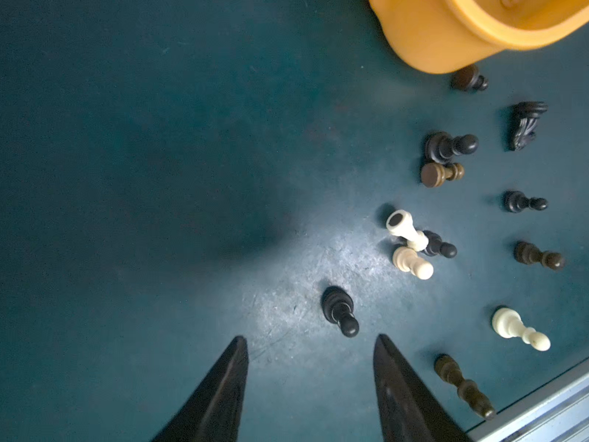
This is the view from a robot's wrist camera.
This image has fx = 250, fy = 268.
1. How far does the black pawn at 340,310 lie from the point of view of this shot (centimetres)?
The distance between the camera and the black pawn at 340,310 comes out to 15.6 cm.
2. Estimate the distance between the camera and point 440,212. Measure in centimetres.
Point 440,212 lies at roughly 17.1 cm from the camera.
3. depth from camera for point 46,389
Measure in centimetres.
The distance between the camera and point 46,389 comes out to 15.4 cm.
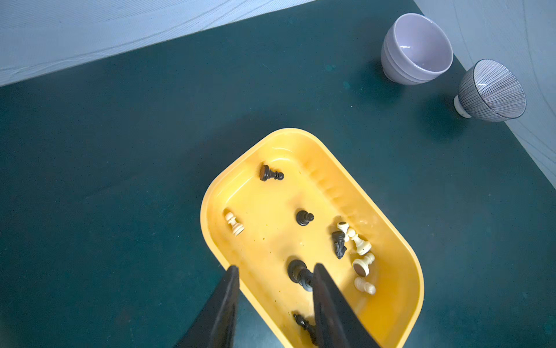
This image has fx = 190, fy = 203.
4. How far does the black knight at 338,244 lie from the point of view of this shot (centimetres)?
The distance between the camera and the black knight at 338,244 comes out to 25.9 cm.
5. Estimate the distance between the camera and point 390,279. Measure in centimetres.
Point 390,279 lies at roughly 24.5 cm from the camera.
6. depth from camera for point 468,133
Measure in centimetres.
The distance between the camera and point 468,133 comes out to 37.9 cm.
